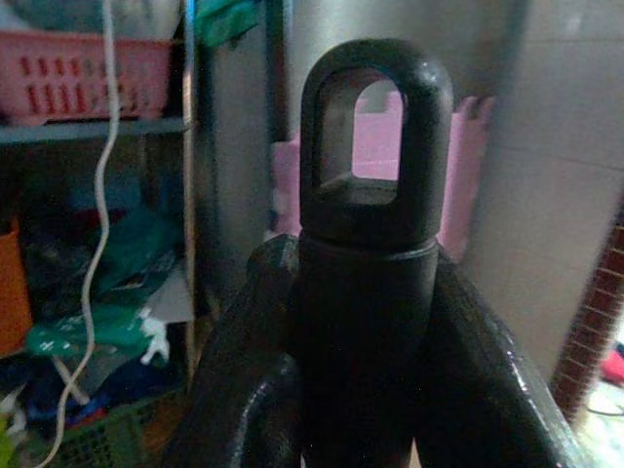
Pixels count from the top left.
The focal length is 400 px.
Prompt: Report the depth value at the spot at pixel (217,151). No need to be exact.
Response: roughly 778 millimeters

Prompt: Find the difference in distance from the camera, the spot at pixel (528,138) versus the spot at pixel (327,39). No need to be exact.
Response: roughly 346 millimeters

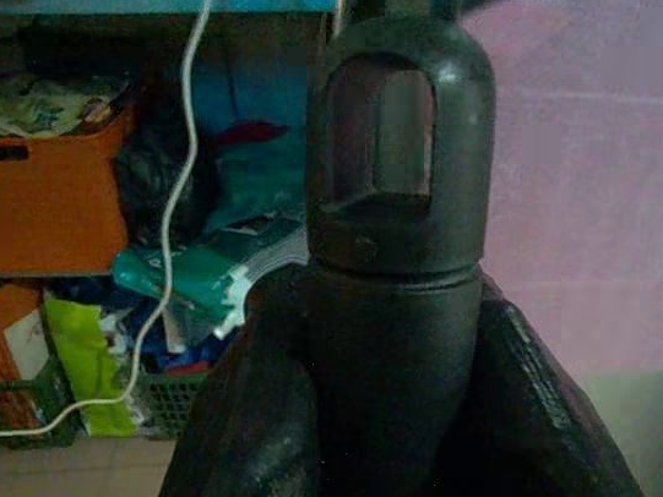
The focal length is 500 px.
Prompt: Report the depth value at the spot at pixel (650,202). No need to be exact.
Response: roughly 448 millimeters

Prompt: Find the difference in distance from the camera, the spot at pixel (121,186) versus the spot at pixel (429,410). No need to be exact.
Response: roughly 604 millimeters

